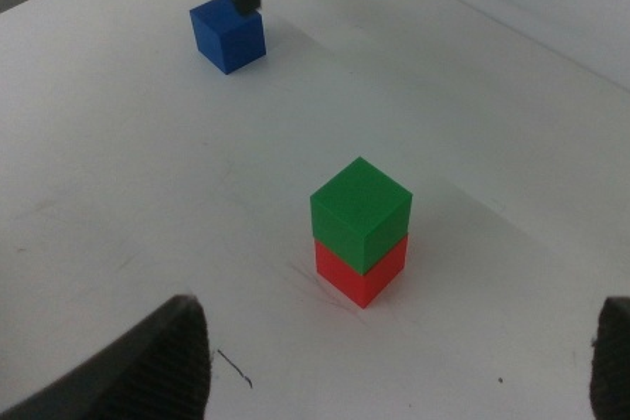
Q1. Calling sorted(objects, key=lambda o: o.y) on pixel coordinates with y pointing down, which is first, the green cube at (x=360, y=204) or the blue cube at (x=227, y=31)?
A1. the blue cube

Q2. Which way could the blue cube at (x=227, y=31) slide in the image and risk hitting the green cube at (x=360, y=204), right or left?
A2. right

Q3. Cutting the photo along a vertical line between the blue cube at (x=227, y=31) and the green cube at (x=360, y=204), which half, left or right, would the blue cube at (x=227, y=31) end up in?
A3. left

